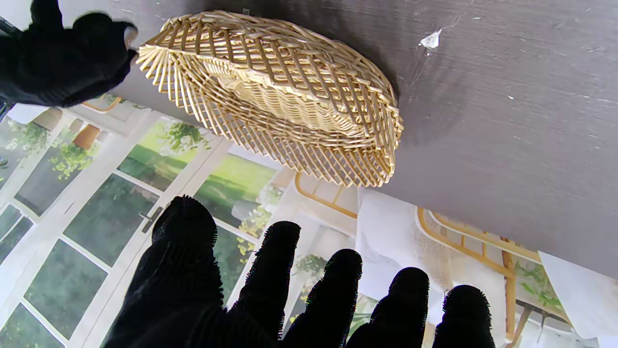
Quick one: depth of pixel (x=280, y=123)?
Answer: 15.2 inches.
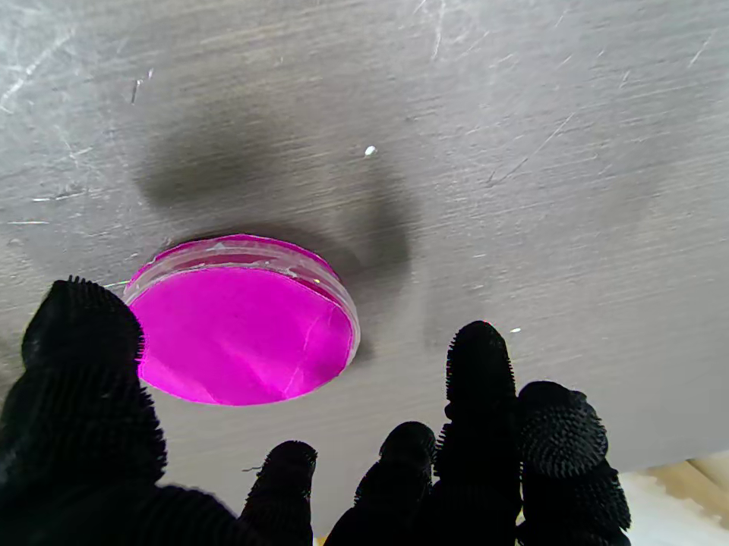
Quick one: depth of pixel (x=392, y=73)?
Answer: 4.2 inches.
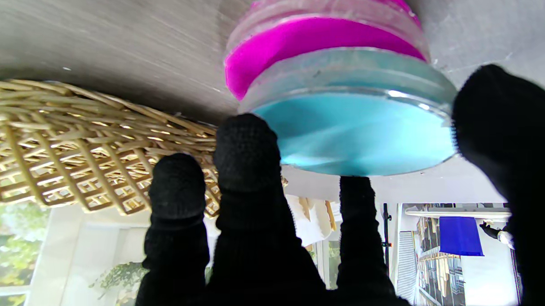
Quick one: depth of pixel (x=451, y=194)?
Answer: 20.2 inches.
